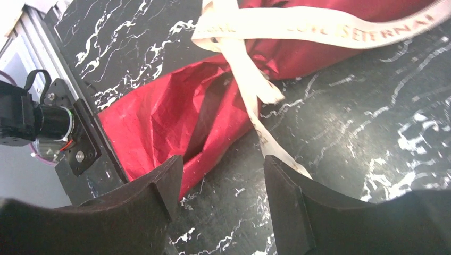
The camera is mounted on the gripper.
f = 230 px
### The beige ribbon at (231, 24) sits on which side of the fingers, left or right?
Right.

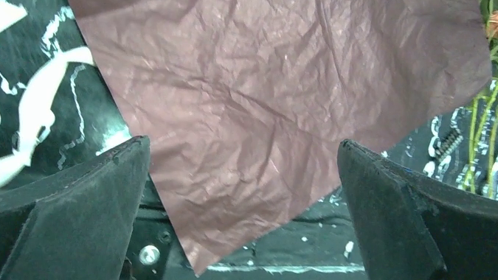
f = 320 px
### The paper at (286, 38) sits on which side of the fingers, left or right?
Right.

